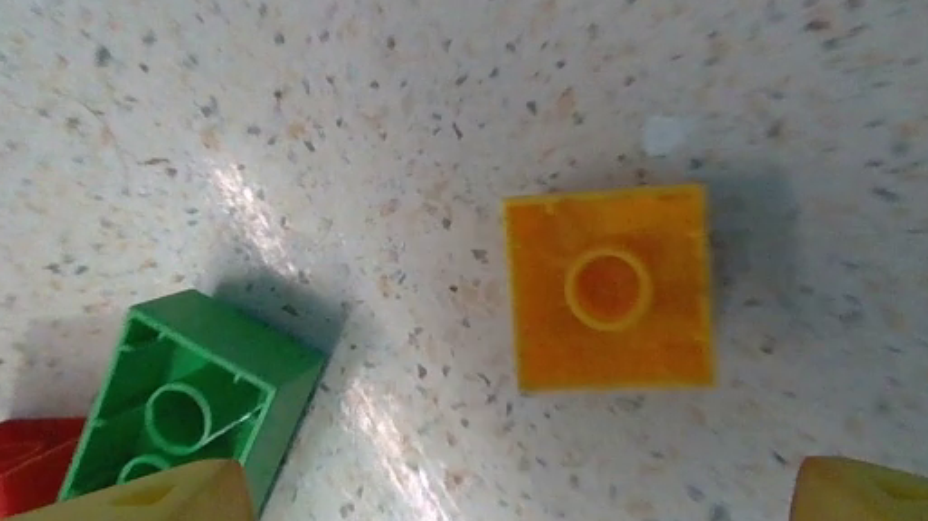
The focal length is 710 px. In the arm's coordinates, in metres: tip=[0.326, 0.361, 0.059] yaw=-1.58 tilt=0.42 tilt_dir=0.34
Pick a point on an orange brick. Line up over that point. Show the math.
Orange brick: pixel (612, 288)
Going straight down, the gripper lands at: (553, 394)
Offset right in the picture ~ 0.012 m
Offset up in the picture ~ 0.023 m
Picture right, in the arm's axes = (cos(yaw), sin(yaw)) = (cos(-1.58), sin(-1.58)) = (-0.009, -1.000)
Picture up, in the arm's axes = (-sin(yaw), cos(yaw)) = (1.000, -0.009)
Move = offset right * picture right + offset up * picture up = 0.012 * (-0.009, -1.000) + 0.023 * (1.000, -0.009) = (0.023, -0.012) m
New position = tip + move = (0.326, 0.361) + (0.023, -0.012) = (0.349, 0.349) m
Distance to move = sqrt(0.023**2 + (-0.012)**2) = 0.026 m
Lined up to begin with (within 0.02 m)? 0.026 >= 0.02, so no
